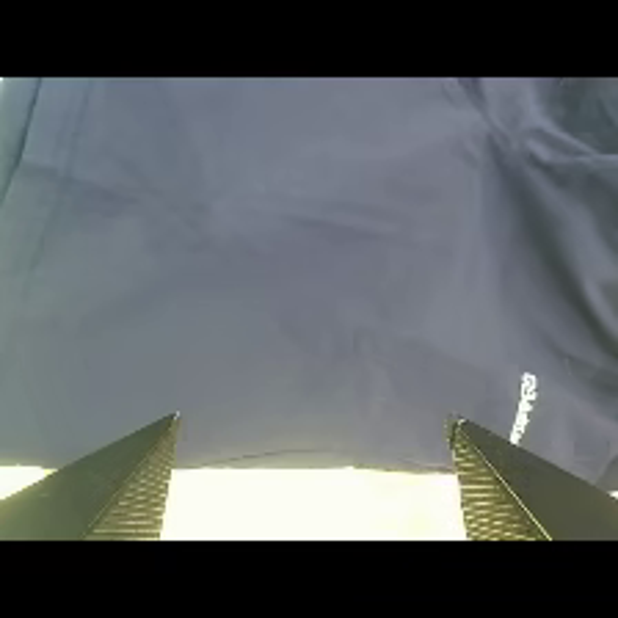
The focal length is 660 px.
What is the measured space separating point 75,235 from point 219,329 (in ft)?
0.259

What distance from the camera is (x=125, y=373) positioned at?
0.987ft

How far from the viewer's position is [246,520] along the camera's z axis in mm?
323

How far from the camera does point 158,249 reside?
1.033 feet

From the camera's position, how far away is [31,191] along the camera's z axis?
292 mm

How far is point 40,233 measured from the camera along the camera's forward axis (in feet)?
0.956

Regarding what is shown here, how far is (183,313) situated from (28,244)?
75 millimetres

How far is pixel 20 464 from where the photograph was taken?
0.924 feet

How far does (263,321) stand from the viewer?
333mm

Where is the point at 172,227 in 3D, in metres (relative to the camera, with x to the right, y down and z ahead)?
(-0.056, -0.045, 0.320)

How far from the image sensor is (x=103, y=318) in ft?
0.983

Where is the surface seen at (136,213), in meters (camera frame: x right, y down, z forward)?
(-0.071, -0.050, 0.312)

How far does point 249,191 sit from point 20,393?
0.149 meters

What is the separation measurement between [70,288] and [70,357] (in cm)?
3.1

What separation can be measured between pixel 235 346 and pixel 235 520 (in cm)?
8.4

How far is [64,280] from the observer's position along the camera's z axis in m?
0.294

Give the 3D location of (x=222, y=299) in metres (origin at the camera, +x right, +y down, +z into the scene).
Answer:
(-0.032, -0.010, 0.325)

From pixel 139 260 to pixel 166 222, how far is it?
0.024m
